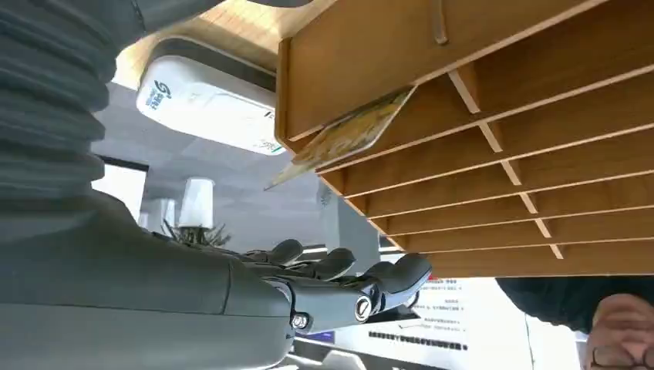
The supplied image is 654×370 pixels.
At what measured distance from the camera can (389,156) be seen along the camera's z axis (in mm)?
196

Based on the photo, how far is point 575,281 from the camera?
0.728 meters

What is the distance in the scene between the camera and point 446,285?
457.5 centimetres

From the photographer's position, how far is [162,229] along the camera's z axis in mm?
3036

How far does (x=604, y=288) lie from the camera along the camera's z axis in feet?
2.296

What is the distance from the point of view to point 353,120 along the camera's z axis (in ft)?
0.474

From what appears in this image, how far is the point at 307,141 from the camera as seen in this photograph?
0.633 ft

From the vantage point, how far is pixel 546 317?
2.499 ft

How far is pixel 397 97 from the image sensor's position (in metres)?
0.134
